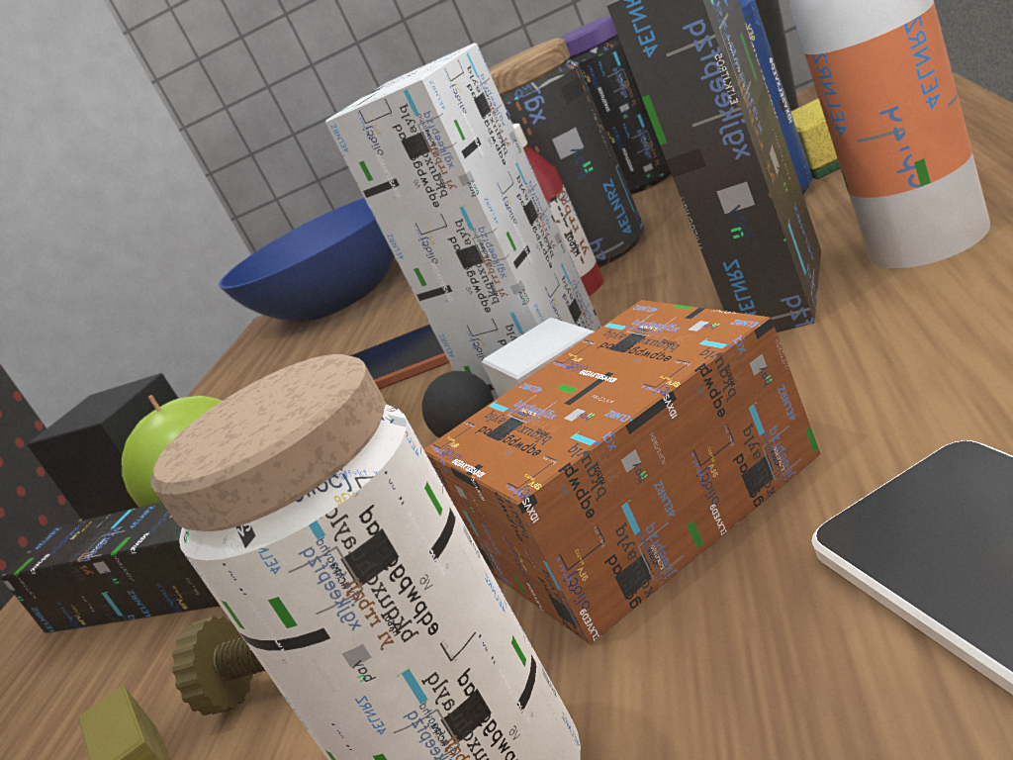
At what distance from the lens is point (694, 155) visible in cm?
45.3

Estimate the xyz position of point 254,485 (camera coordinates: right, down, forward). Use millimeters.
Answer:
(-58, 24, 222)

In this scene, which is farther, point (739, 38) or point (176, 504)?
point (739, 38)

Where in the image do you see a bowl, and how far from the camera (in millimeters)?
(317,274), 849 millimeters

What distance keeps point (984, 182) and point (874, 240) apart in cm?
9.6

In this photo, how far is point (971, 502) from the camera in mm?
308

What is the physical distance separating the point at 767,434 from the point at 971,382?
88 millimetres

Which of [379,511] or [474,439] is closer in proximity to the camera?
[379,511]

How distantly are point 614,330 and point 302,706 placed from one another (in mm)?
213

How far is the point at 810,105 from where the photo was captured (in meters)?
0.684

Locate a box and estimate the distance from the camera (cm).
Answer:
(461, 208), 49.6 cm

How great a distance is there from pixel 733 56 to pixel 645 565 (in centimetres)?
24.6

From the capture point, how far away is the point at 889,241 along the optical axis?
48.5 cm

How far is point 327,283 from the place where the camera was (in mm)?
860

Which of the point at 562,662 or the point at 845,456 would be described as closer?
the point at 562,662

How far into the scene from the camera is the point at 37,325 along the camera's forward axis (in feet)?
10.825

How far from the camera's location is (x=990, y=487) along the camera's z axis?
310mm

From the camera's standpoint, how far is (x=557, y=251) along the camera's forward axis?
55.5cm

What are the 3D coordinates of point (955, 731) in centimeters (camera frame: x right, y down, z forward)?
(11.6, 9.1, 24.9)
